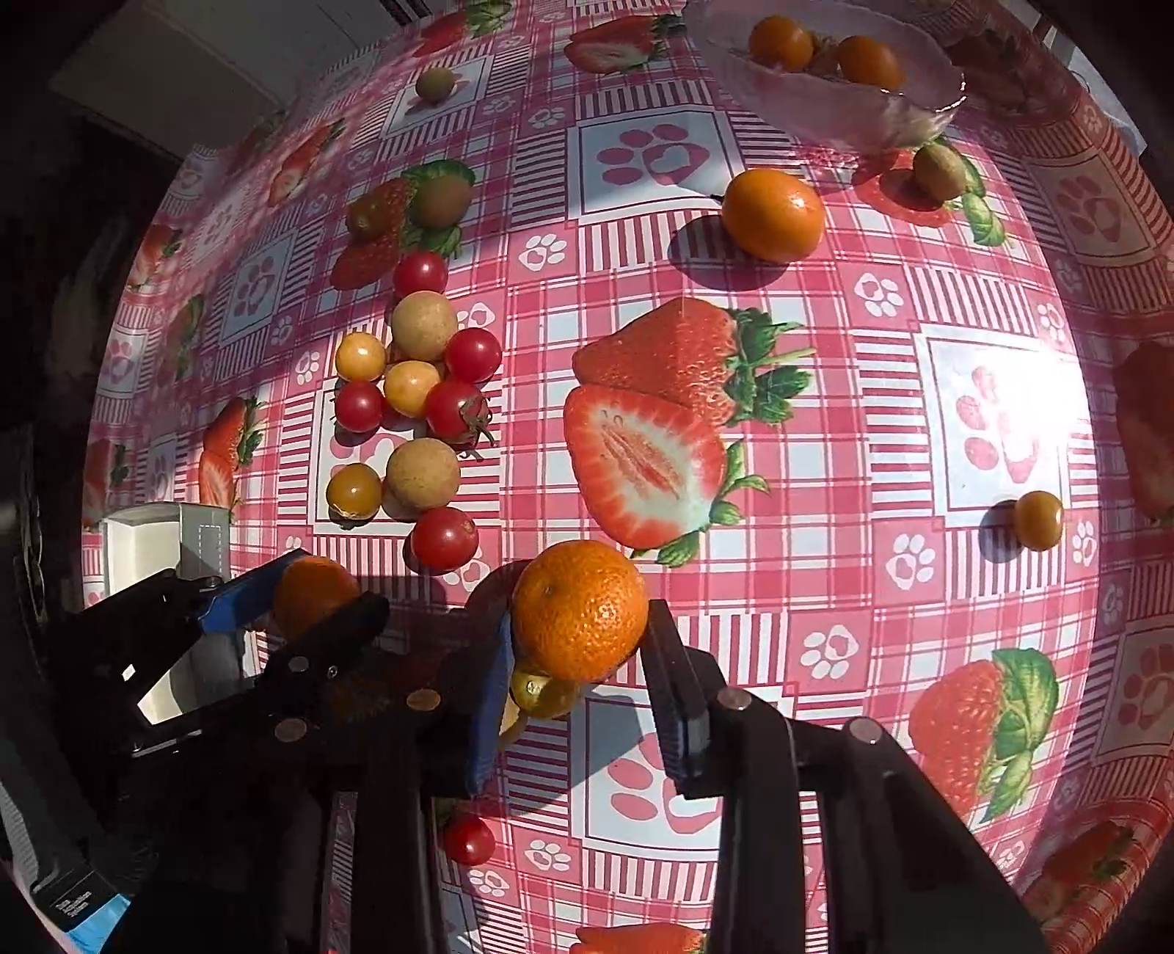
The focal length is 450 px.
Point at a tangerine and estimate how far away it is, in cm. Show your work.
Position in the image: (580, 601)
Endpoints: (579, 540), (579, 682)
Apparent size = 682 - 540 = 142 px
True size: about 3.6 cm
Depth = focal length * true size / apparent size = 450 * 3.6 / 142 = 11.4 cm
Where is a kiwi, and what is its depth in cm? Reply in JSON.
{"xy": [442, 200], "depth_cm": 15.8}
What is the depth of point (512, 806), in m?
0.15
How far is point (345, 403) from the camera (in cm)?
16.2
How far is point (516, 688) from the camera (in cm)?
13.1
